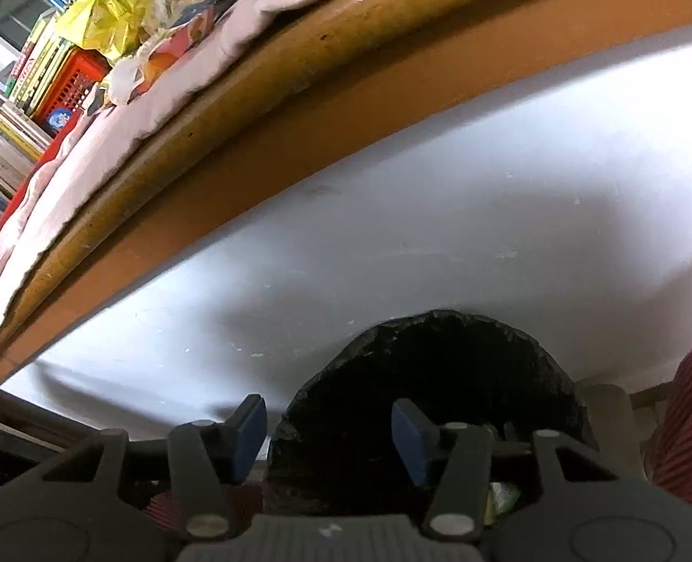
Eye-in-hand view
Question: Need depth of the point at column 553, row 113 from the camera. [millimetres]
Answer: Around 178mm.

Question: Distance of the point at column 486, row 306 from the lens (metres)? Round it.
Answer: Around 0.32m.

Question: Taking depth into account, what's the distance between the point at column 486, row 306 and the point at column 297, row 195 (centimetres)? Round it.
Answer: Around 18cm.

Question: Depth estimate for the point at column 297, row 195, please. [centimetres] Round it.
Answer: Around 23cm.

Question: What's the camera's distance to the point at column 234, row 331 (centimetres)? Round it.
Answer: Around 36cm.

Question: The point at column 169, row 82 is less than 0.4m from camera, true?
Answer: Yes.

